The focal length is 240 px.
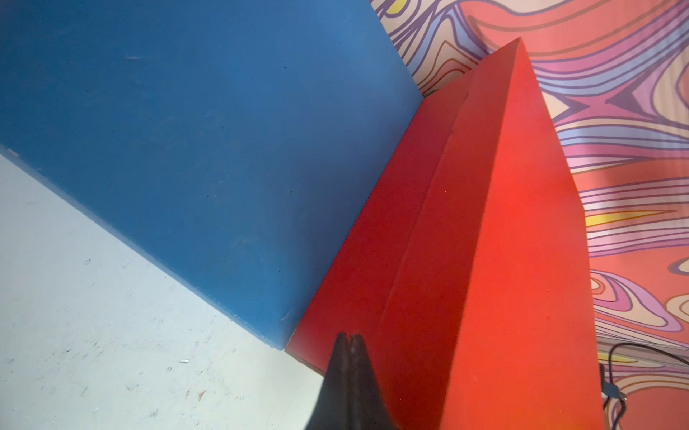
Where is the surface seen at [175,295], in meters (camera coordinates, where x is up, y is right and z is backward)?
(-0.074, -0.160, -0.227)

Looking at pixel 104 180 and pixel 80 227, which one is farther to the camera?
pixel 80 227

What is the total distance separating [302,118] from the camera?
0.678 ft

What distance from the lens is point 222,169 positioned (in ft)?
0.522

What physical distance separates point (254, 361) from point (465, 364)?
243 mm

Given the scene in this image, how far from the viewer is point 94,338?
19.1 centimetres

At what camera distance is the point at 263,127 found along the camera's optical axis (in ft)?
0.596

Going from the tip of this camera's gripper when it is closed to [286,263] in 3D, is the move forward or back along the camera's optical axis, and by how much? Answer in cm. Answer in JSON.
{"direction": "forward", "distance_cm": 8.4}

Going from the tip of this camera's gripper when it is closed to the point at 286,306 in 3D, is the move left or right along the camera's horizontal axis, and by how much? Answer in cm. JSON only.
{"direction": "left", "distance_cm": 4.2}

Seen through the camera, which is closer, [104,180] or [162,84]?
[104,180]

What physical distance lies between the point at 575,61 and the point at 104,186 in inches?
18.46

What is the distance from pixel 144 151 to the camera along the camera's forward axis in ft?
0.443

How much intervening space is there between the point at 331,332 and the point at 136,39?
19.7 centimetres

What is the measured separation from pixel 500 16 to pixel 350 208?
0.294m

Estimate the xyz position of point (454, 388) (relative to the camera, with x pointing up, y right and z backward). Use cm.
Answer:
(-5.7, 3.7, -8.2)

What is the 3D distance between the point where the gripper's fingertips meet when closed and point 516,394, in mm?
83

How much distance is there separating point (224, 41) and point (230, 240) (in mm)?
133

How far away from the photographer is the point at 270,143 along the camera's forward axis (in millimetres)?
184

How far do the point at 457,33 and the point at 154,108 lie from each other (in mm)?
358

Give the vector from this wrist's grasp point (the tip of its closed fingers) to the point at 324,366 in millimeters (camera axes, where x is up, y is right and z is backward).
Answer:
(-26, -11, -32)

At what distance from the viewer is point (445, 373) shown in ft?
0.275

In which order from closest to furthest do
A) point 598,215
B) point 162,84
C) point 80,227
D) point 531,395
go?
point 531,395 < point 162,84 < point 80,227 < point 598,215

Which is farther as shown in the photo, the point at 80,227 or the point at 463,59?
the point at 463,59

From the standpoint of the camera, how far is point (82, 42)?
0.408 ft

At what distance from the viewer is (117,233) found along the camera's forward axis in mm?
125

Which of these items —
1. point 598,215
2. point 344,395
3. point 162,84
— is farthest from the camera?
point 598,215

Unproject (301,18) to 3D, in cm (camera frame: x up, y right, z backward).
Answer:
(16.6, -4.0, -22.1)
